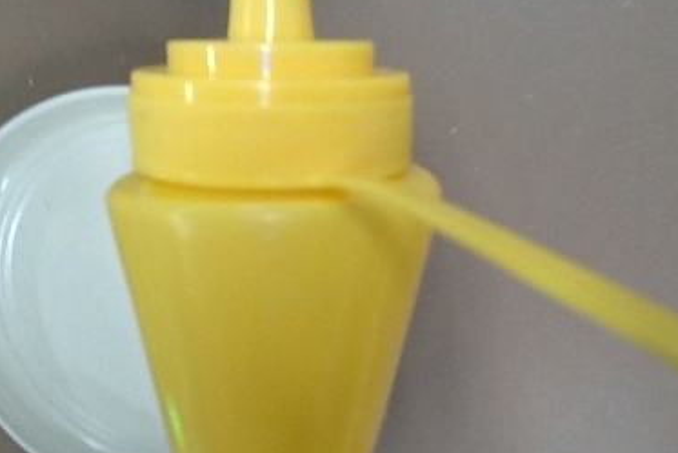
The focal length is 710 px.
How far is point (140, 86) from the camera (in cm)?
8.4
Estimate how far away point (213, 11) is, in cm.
28.5
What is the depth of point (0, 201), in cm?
30.9
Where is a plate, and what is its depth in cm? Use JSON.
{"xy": [35, 299], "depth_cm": 33.2}
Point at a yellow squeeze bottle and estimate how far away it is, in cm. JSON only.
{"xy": [277, 293], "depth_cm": 7.8}
